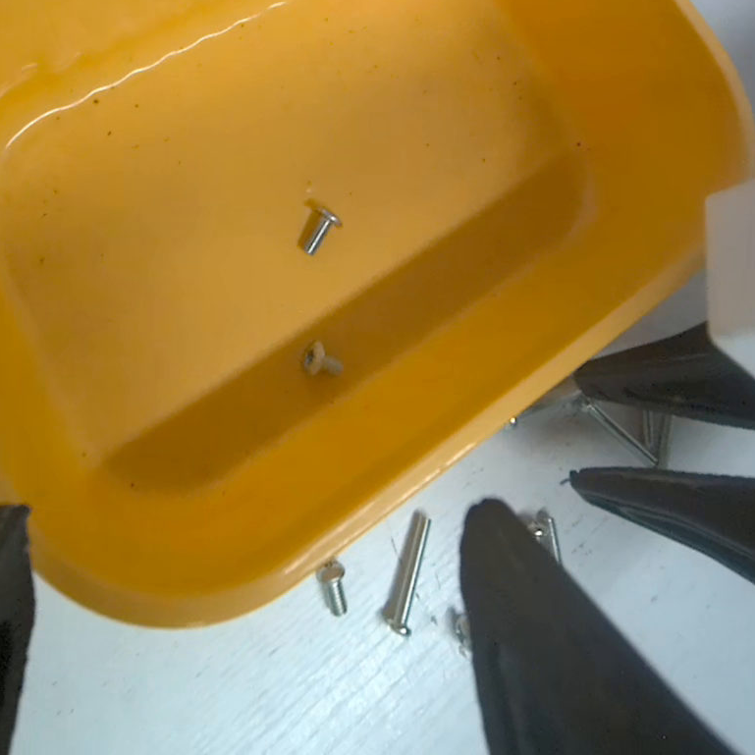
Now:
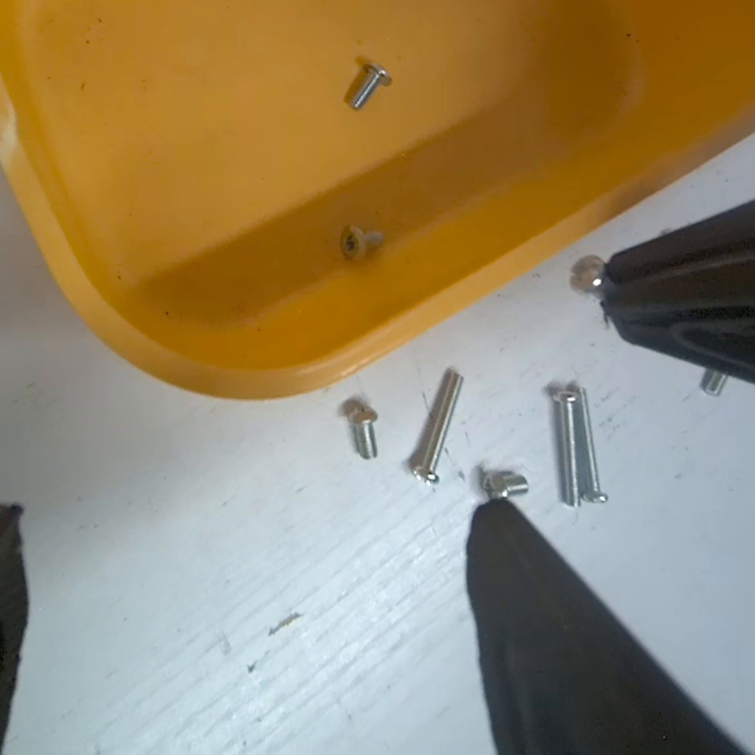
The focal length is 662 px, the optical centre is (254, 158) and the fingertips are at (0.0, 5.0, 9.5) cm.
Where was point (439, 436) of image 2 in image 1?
[410, 583]
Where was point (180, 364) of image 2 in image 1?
[123, 598]
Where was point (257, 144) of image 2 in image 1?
[214, 301]
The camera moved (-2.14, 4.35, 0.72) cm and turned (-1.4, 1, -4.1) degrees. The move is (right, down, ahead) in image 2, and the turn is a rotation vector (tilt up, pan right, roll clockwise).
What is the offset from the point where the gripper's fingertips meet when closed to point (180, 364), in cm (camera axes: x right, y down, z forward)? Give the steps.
Match in image 1: (123, 598)
Lens distortion: small
With the camera's turn undone = (123, 598) rotated by (1.4, -1, 4.1) degrees = (83, 566)
Parallax in y = 566 - 364 = 202 px
Pixels from centre = 566 - 158 = 408 px
Depth = (focal length * move down - pixels from centre * move ahead) / parallax = (662 * 4.35 - 408 * 0.72) / 202 = (2879.7 - 293.76) / 202 = 2585.94 / 202 = 12.8 cm
Right of the camera ~ -1.4 cm
Down from the camera ~ 3.7 cm
Offset = (right, down, depth) - fingertips = (-1.4, 3.7, 12.8) - (0.0, 5.0, 9.5) = (-1.4, -1.3, 3.3) cm
Between the fingers? no
